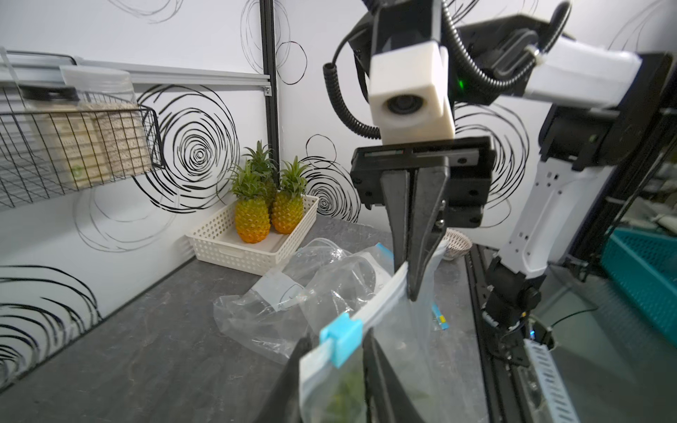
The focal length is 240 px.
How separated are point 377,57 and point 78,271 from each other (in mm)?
634

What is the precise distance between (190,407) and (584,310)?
0.849 metres

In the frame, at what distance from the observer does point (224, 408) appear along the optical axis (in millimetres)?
359

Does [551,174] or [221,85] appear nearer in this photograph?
[551,174]

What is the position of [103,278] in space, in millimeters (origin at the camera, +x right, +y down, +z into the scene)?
(-482, 125, 488)

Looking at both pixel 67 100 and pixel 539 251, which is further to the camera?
pixel 539 251

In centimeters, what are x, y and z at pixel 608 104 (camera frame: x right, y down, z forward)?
(35.5, -13.4, 30.8)

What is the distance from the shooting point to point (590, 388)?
417 millimetres

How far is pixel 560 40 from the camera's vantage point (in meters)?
0.242

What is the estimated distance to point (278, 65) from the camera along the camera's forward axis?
0.807m

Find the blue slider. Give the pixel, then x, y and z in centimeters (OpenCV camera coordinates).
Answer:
[341, 338], at (0.2, 3.8, 7.7)

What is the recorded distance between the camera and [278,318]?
1.497ft

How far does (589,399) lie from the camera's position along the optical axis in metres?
0.402

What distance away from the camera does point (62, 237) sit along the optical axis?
1.373ft

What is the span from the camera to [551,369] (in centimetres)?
44.0

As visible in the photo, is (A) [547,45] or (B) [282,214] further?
(B) [282,214]

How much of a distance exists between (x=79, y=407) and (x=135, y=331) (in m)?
0.120

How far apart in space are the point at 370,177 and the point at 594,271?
3.011 feet
